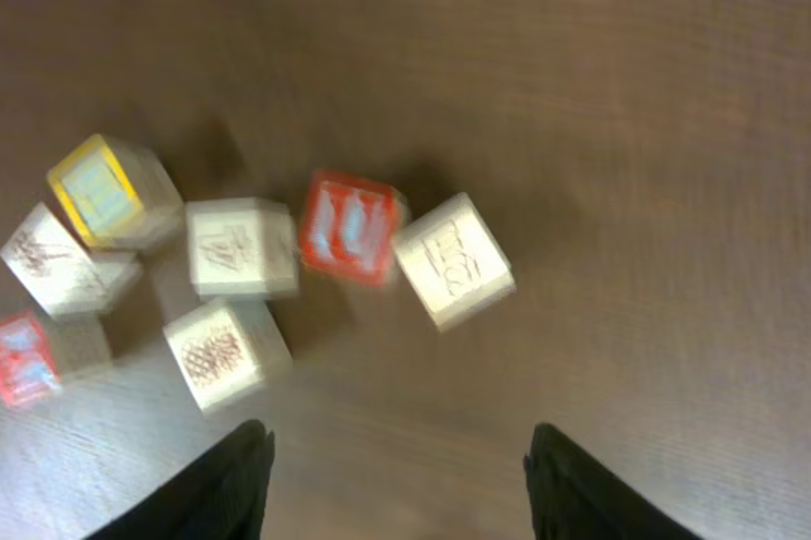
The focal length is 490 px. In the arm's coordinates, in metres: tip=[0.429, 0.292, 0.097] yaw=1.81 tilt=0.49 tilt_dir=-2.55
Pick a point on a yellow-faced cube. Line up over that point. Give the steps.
Yellow-faced cube: at (111, 185)
Spot straight below the gripper: (445, 362)
Offset right in the picture ~ -0.126 m
Offset up in the picture ~ 0.069 m
Picture right, in the arm's axes = (cos(yaw), sin(yaw)) = (cos(1.81), sin(1.81)) = (-0.237, 0.972)
Picture up, in the arm's axes = (-sin(yaw), cos(yaw)) = (-0.972, -0.237)
Move = offset right * picture right + offset up * picture up = -0.126 * (-0.237, 0.972) + 0.069 * (-0.972, -0.237) = (-0.037, -0.139) m
Goal = tip + move = (0.429, 0.292) + (-0.037, -0.139) = (0.392, 0.153) m
Distance to move = sqrt((-0.037)**2 + (-0.139)**2) = 0.144 m
Lined up before moving (within 0.02 m)? 0.144 >= 0.02, so no
